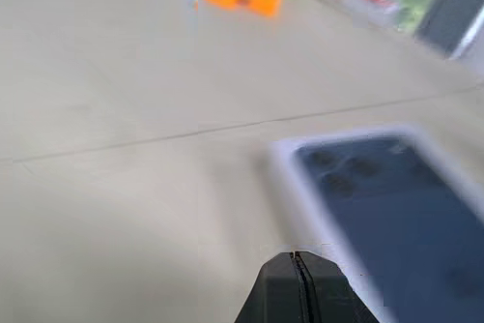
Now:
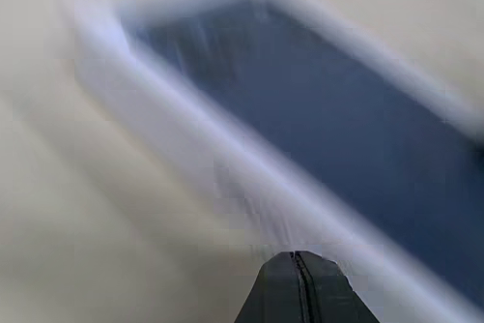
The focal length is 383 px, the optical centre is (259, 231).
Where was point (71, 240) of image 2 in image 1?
hidden
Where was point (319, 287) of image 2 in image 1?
on the gripper
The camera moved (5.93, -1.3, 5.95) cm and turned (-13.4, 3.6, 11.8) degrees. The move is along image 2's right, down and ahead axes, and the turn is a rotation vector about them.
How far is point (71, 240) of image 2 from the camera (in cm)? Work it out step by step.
Match in image 1: hidden, so can't triangulate
Depth by eye ≈ 10.1 cm
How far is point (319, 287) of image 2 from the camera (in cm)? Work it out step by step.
Match in image 1: it moves with the camera, so can't triangulate
Depth by eye ≈ 7.3 cm
